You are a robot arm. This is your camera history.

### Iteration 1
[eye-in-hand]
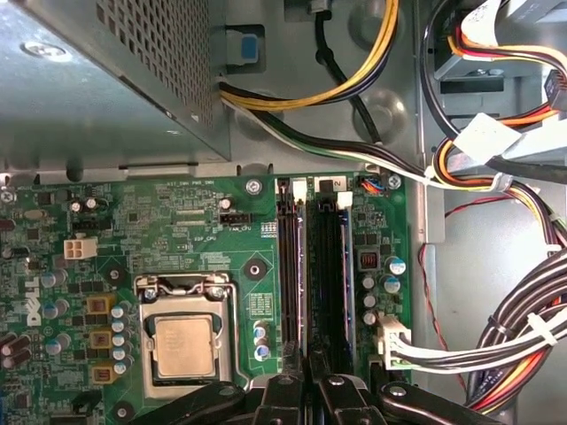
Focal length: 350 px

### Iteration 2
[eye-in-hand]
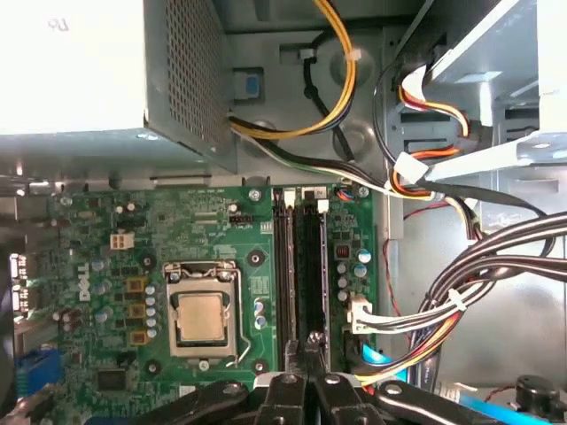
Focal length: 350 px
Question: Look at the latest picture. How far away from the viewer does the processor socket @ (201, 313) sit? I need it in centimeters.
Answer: Close to 23.7 cm.

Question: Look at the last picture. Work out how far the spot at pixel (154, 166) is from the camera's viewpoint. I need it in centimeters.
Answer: Roughly 18.9 cm.

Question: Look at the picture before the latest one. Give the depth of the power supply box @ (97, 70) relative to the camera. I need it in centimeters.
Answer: The camera is 6.4 cm from the power supply box @ (97, 70).

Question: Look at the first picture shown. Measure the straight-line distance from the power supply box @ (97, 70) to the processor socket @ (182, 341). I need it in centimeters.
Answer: That's roughly 15.0 cm.

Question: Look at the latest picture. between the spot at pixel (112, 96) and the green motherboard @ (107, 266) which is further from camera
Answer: The green motherboard @ (107, 266), I'd say.

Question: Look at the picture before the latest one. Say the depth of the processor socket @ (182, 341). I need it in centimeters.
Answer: The depth is 18.2 cm.

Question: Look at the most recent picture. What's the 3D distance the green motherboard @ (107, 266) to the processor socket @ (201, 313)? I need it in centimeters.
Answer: Straight line: 7.4 cm.

